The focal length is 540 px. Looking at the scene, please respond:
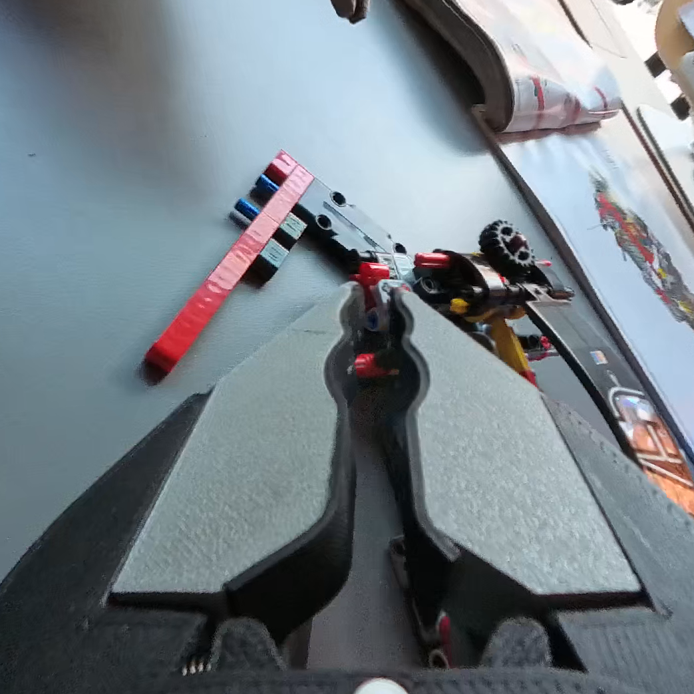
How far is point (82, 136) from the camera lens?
0.170 meters

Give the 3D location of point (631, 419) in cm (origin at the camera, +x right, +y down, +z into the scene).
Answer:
(7.9, 2.0, 14.4)

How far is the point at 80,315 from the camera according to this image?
147 mm

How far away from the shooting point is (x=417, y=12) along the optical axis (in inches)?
13.26

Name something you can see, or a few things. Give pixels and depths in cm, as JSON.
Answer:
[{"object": "beam", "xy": [227, 270], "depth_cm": 16.8}]

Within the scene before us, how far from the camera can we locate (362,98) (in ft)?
0.866

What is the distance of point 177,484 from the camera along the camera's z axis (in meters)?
0.080

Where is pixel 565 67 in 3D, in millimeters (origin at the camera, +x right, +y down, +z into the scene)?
(162, -207, 386)

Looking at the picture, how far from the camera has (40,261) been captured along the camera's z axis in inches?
5.81

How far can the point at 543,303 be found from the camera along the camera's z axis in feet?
0.539

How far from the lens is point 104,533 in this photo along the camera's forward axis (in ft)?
0.239
